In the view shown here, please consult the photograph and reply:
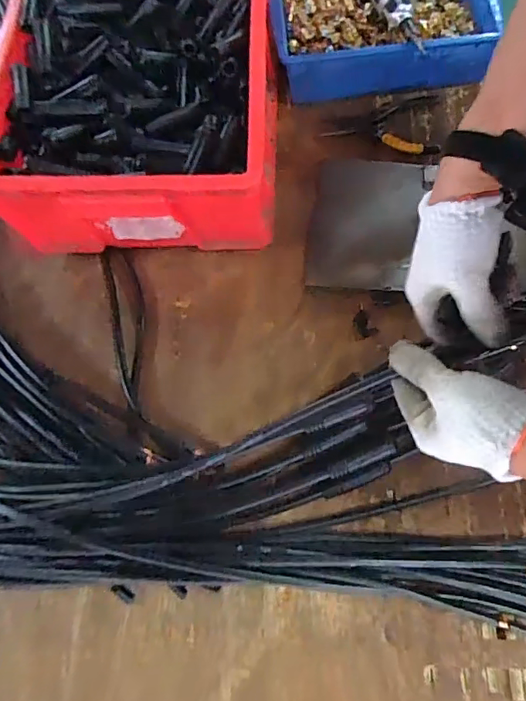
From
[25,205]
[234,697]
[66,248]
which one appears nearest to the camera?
[234,697]

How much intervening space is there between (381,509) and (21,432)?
39.2cm

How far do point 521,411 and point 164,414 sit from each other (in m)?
0.381

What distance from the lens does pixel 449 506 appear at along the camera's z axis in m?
0.509

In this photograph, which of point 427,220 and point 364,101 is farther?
point 364,101

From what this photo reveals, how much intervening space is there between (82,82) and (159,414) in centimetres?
37.9

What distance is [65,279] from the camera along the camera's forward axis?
2.136 ft

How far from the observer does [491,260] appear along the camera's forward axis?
37.1 cm

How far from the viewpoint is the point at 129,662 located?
53.0 centimetres

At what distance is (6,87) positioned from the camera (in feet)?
1.899

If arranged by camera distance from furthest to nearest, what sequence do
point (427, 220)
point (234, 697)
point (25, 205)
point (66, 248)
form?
point (66, 248) → point (25, 205) → point (234, 697) → point (427, 220)

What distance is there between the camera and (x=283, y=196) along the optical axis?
2.097ft

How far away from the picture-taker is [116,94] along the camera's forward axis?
0.575 m

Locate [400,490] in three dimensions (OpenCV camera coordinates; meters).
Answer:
(0.144, 0.142, 0.522)

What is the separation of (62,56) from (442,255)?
51.3 cm

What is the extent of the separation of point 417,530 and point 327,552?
0.094 metres

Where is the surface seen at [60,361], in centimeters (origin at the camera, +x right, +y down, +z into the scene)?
(-22.4, 0.9, 62.6)

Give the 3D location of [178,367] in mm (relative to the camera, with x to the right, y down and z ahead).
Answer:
(-90, 16, 602)

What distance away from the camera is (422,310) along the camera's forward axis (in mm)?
424

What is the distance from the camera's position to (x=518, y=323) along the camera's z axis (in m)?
0.543

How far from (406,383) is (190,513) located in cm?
24.3

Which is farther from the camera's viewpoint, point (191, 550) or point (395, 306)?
point (395, 306)

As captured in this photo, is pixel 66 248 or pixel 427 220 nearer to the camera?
pixel 427 220
